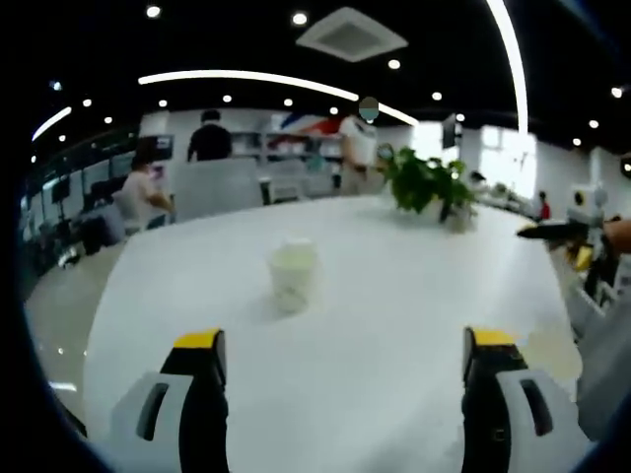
Question: Is the white paper cup less broad than 0.1 metres?
(a) No
(b) Yes
Answer: (b) Yes

Question: In the camera's frame, what displacement brings the white paper cup near (294, 260) to where the plant near (419, 181) is? Give left/right, up/down and forward/back.
(a) left 0.356 metres, down 0.243 metres, forward 0.394 metres
(b) right 0.356 metres, up 0.243 metres, forward 0.394 metres
(c) left 0.356 metres, up 0.243 metres, forward 0.394 metres
(d) right 0.356 metres, down 0.243 metres, forward 0.394 metres
Answer: (b) right 0.356 metres, up 0.243 metres, forward 0.394 metres

